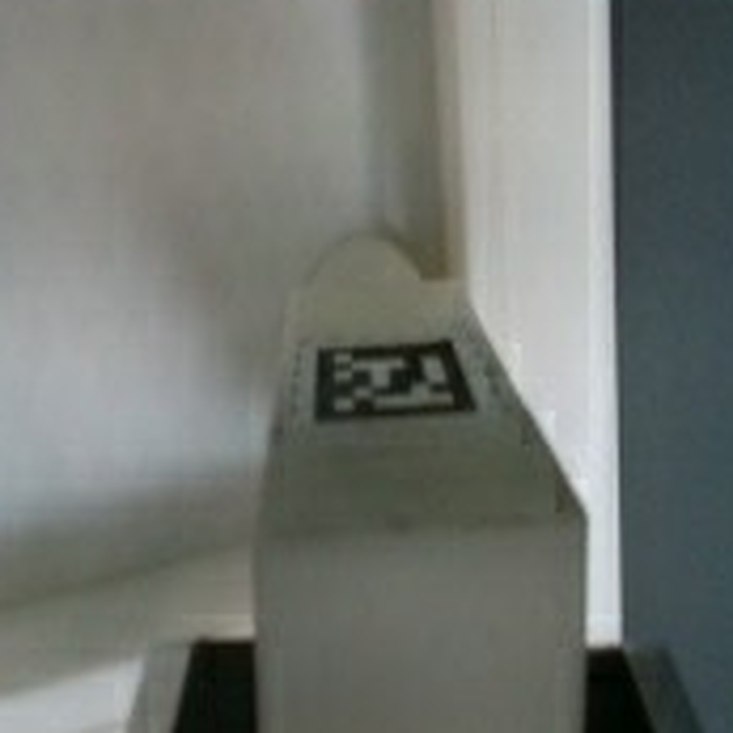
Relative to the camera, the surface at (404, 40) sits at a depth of 14.1 centimeters.
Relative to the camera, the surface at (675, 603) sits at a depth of 16.7 centimeters.
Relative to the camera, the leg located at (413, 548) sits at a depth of 5.9 centimeters.
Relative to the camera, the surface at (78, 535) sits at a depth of 14.7 centimeters.
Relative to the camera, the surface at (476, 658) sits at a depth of 6.1 centimeters.
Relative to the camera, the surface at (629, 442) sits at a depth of 16.0 centimeters.
